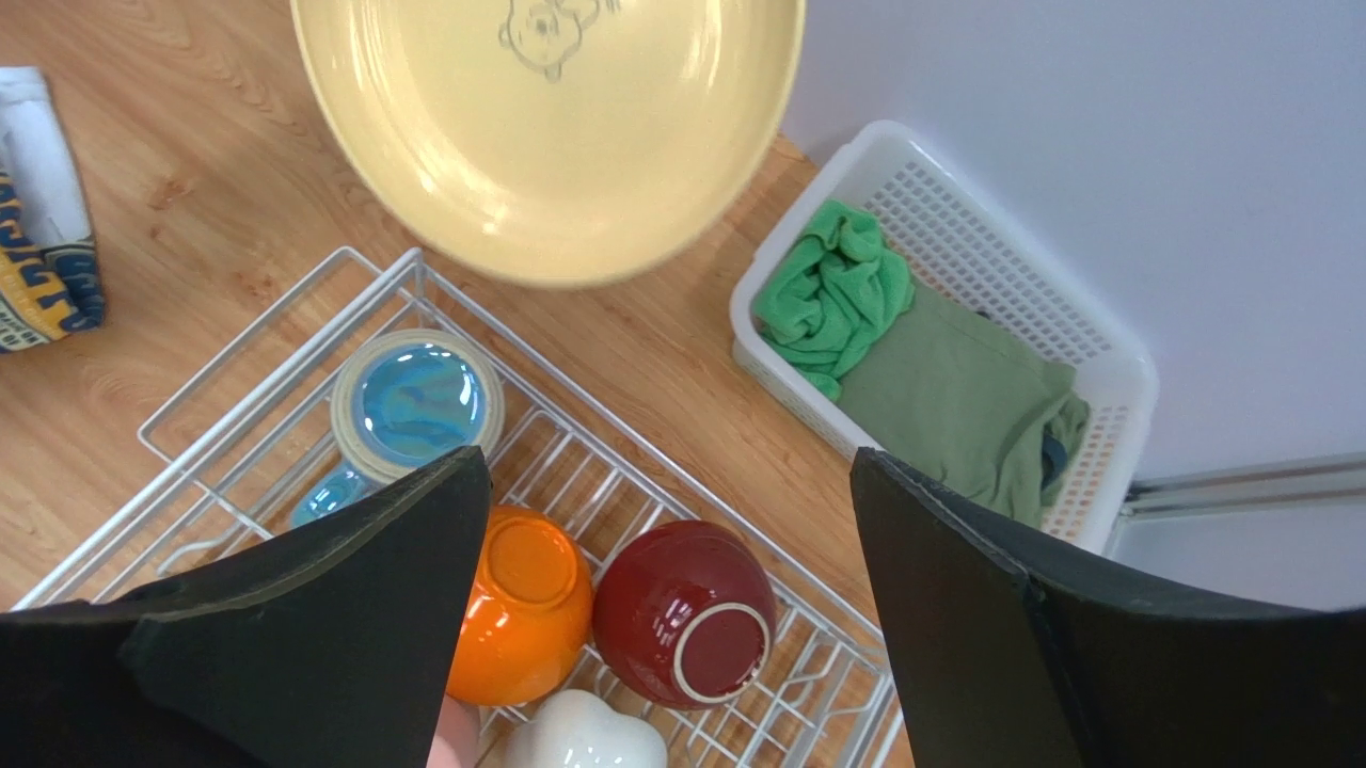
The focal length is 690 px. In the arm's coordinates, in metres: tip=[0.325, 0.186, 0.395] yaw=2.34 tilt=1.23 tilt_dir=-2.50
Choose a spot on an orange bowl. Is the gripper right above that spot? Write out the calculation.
Orange bowl: at (528, 614)
Where the gripper would land: (516, 553)
Offset right in the picture ≈ 0.007 m
Offset up in the picture ≈ -0.032 m
Picture right, in the arm's axes = (cos(yaw), sin(yaw)) = (cos(2.34), sin(2.34)) = (-0.696, 0.718)
Picture up, in the arm's axes = (-sin(yaw), cos(yaw)) = (-0.718, -0.696)
Move = offset right × picture right + offset up × picture up = 0.007 × (-0.696, 0.718) + (-0.032) × (-0.718, -0.696) = (0.018, 0.027) m
New position = tip + move = (0.325, 0.186) + (0.018, 0.027) = (0.343, 0.213) m
Distance to move = √(0.018² + 0.027²) = 0.032 m
Lined up (within 0.02 m)? 0.032 ≥ 0.02, so no
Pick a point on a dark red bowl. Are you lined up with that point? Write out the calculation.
Dark red bowl: at (685, 606)
Where the gripper would land: (516, 553)
Offset right in the picture ≈ 0.093 m
Offset up in the picture ≈ -0.027 m
Picture right, in the arm's axes = (cos(yaw), sin(yaw)) = (cos(2.34), sin(2.34)) = (-0.696, 0.718)
Picture up, in the arm's axes = (-sin(yaw), cos(yaw)) = (-0.718, -0.696)
Move = offset right × picture right + offset up × picture up = 0.093 × (-0.696, 0.718) + (-0.027) × (-0.718, -0.696) = (-0.045, 0.086) m
New position = tip + move = (0.325, 0.186) + (-0.045, 0.086) = (0.280, 0.272) m
Distance to move = √((-0.045)² + 0.086²) = 0.097 m
Lined up (within 0.02 m)? 0.097 ≥ 0.02, so no
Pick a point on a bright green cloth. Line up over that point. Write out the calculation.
Bright green cloth: at (832, 300)
Where the gripper would land: (516, 553)
Offset right in the picture ≈ 0.237 m
Offset up in the picture ≈ 0.205 m
Picture right, in the arm's axes = (cos(yaw), sin(yaw)) = (cos(2.34), sin(2.34)) = (-0.696, 0.718)
Picture up, in the arm's axes = (-sin(yaw), cos(yaw)) = (-0.718, -0.696)
Move = offset right × picture right + offset up × picture up = 0.237 × (-0.696, 0.718) + 0.205 × (-0.718, -0.696) = (-0.312, 0.027) m
New position = tip + move = (0.325, 0.186) + (-0.312, 0.027) = (0.013, 0.213) m
Distance to move = √((-0.312)² + 0.027²) = 0.313 m
Lined up before moving (within 0.02 m)? 0.313 ≥ 0.02, so no
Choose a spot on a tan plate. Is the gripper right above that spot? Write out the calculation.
Tan plate: at (557, 124)
Where the gripper would land: (516, 553)
Offset right in the picture ≈ -0.014 m, after correcting for the viewing angle (in raw pixels, the point is right of the landing spot)
Offset up in the picture ≈ 0.168 m
Picture right, in the arm's axes = (cos(yaw), sin(yaw)) = (cos(2.34), sin(2.34)) = (-0.696, 0.718)
Picture up, in the arm's axes = (-sin(yaw), cos(yaw)) = (-0.718, -0.696)
Move = offset right × picture right + offset up × picture up = -0.014 × (-0.696, 0.718) + 0.168 × (-0.718, -0.696) = (-0.111, -0.127) m
New position = tip + move = (0.325, 0.186) + (-0.111, -0.127) = (0.214, 0.059) m
Distance to move = √((-0.111)² + (-0.127)²) = 0.169 m
Lined up (within 0.02 m)? 0.169 ≥ 0.02, so no
